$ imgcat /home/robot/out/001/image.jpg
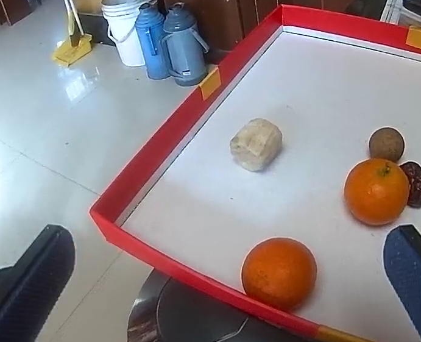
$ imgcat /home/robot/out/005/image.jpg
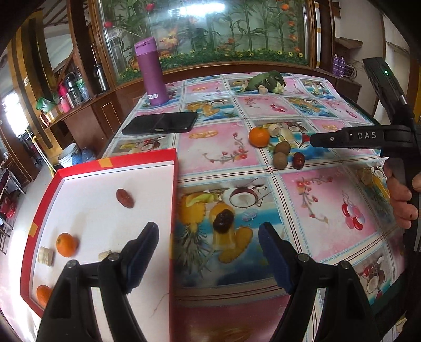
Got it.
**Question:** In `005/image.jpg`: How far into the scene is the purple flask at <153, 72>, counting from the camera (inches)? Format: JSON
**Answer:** {"answer_in": 14.4}

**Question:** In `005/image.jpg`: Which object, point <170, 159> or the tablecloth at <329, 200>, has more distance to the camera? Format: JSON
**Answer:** {"answer": "point <170, 159>"}

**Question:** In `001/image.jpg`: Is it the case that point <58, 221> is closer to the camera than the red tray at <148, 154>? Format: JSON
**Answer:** {"answer": false}

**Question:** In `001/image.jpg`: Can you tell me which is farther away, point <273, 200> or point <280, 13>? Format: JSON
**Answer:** {"answer": "point <280, 13>"}

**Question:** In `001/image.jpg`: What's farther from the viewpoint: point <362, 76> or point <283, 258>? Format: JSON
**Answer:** {"answer": "point <362, 76>"}

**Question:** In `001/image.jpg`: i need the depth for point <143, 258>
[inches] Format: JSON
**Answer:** {"answer_in": 7.4}

